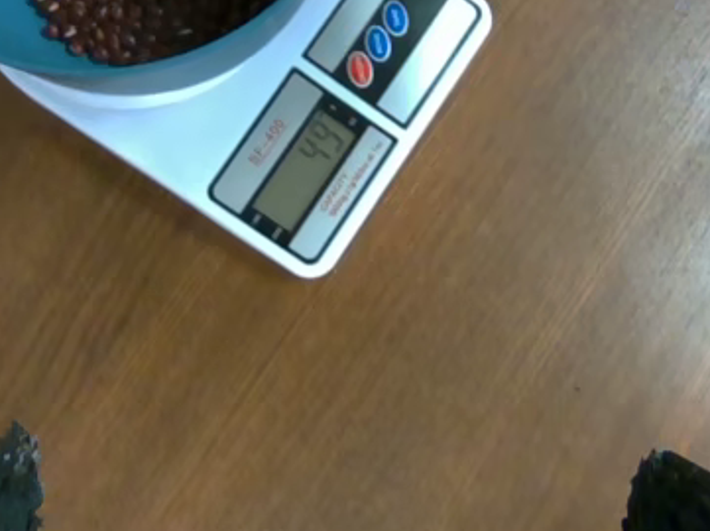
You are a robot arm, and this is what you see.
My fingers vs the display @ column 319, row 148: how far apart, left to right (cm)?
Roughly 1.1 centimetres left.
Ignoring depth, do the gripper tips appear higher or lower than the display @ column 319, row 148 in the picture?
The gripper tips are lower in the picture.
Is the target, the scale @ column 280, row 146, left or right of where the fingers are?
Easy: left.
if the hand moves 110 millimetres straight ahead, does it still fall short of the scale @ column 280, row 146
Yes
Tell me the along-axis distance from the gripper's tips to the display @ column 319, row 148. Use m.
0.200 metres from the fingertips.
